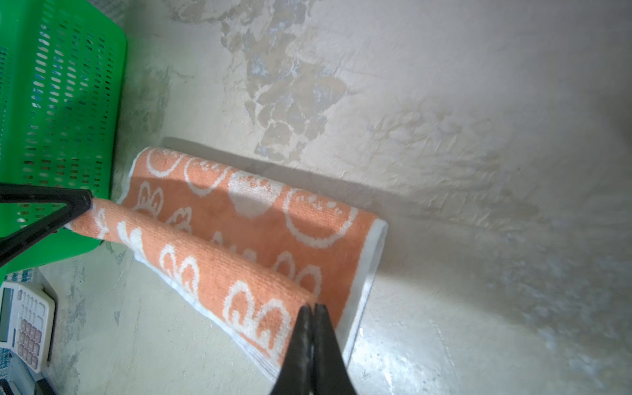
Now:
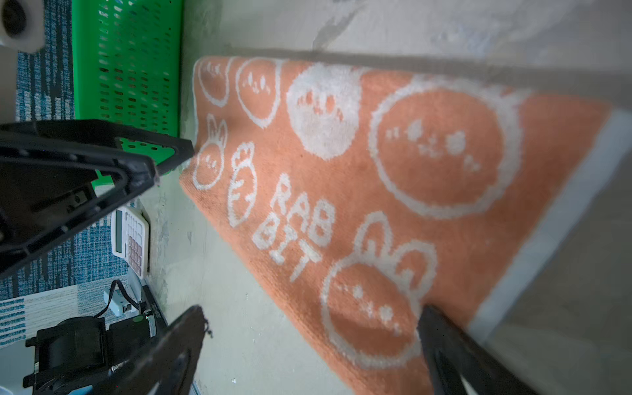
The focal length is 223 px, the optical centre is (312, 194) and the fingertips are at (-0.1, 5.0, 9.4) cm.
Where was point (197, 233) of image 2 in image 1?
[127, 313]
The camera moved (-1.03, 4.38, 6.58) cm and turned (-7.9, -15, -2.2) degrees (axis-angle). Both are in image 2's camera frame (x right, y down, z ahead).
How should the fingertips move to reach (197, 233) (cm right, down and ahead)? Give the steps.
In image 1: (127, 313)
Lens distortion: small, but non-square pixels can throw off triangulation
Estimated depth ≈ 28.1 cm
Right of the camera ≈ -14.5 cm
Down from the camera ≈ 4.6 cm
Offset = (right, down, depth) - fingertips = (-14.5, 4.6, 28.1) - (-0.1, 5.0, 9.4) = (-14.4, -0.4, 18.7) cm
Would closing now pinch that exact spot? no
